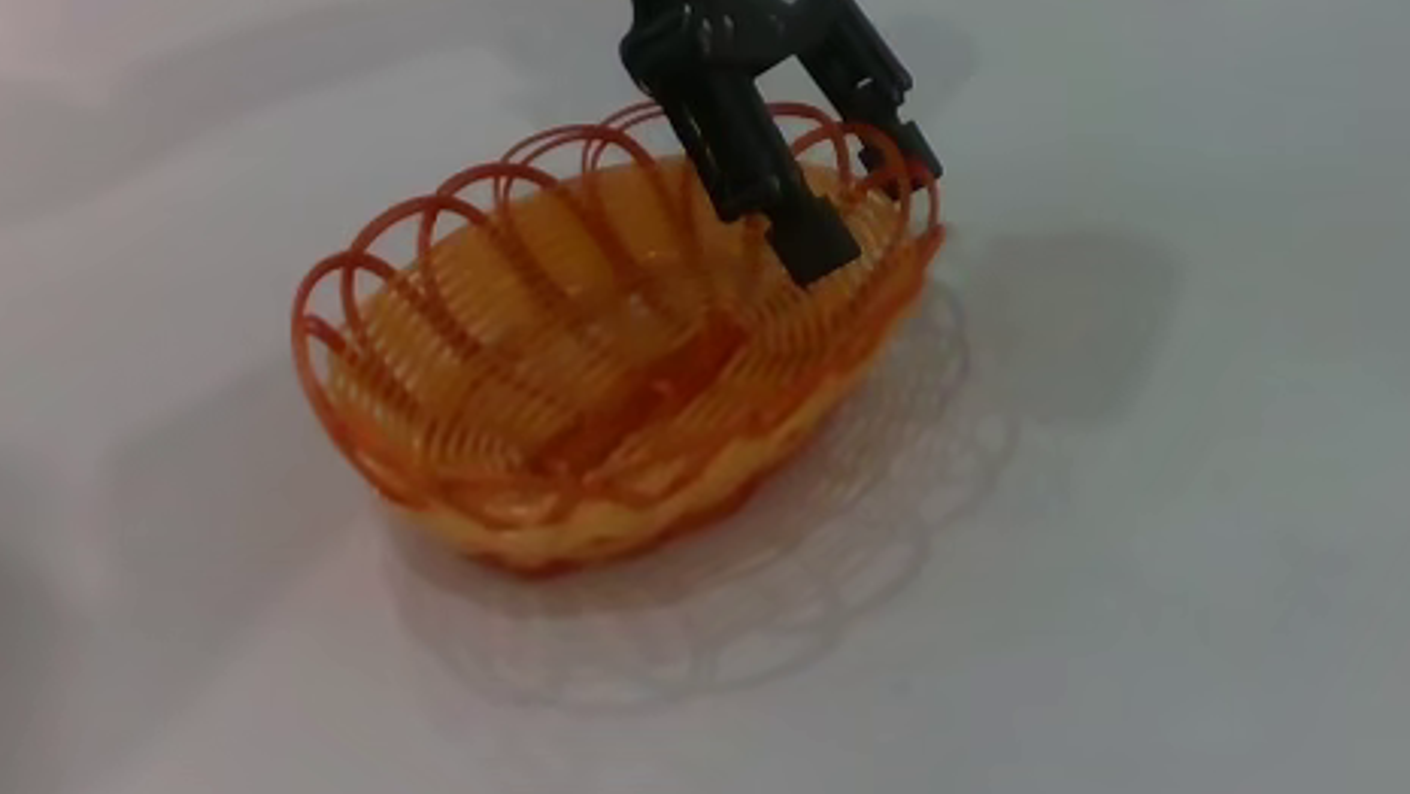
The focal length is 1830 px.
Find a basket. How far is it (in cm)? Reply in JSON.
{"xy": [559, 362], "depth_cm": 46.4}
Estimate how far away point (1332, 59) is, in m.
0.650
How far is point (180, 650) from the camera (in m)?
0.377
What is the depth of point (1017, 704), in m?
0.366
